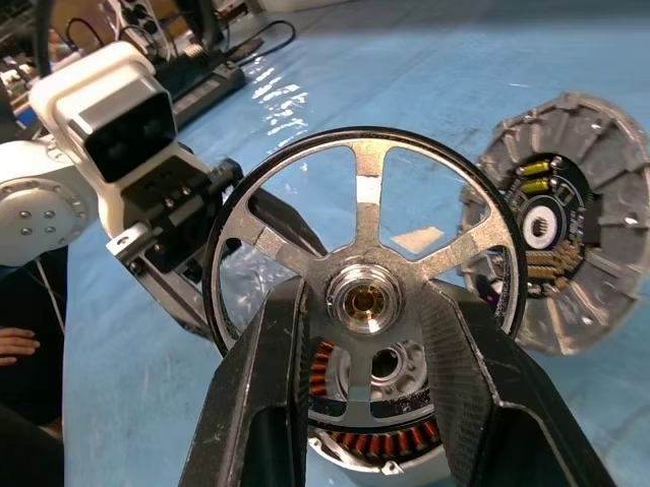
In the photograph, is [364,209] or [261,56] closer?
[364,209]

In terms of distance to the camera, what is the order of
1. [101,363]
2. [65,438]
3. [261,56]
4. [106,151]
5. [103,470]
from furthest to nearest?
[261,56] → [101,363] → [65,438] → [103,470] → [106,151]

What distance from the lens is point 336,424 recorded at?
0.11 meters

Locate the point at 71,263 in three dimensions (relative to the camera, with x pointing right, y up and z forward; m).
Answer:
(-0.318, -0.026, 0.495)

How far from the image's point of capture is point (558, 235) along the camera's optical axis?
142mm

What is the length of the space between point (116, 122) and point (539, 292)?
17.0 centimetres

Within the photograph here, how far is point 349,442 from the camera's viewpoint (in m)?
0.16

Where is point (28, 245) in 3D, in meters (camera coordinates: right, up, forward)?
(-0.168, -0.001, 0.223)

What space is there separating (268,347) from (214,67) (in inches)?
29.54

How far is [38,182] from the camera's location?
0.681 ft

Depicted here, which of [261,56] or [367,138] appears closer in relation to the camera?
[367,138]

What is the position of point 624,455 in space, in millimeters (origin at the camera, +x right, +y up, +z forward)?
(108, -77, 145)

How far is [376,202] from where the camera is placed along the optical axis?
0.10 metres

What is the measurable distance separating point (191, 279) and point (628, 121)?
191mm

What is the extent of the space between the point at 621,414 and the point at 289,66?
0.66 m

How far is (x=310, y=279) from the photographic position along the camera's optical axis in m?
0.10

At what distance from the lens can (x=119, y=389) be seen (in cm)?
29.2

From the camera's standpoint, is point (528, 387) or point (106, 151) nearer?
point (528, 387)

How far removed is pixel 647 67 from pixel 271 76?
53.7 centimetres

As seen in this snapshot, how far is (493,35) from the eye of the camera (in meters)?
0.43

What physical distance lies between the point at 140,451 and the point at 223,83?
616 millimetres

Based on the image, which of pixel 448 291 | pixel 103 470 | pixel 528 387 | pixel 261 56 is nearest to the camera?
pixel 528 387

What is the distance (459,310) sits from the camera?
0.08 meters
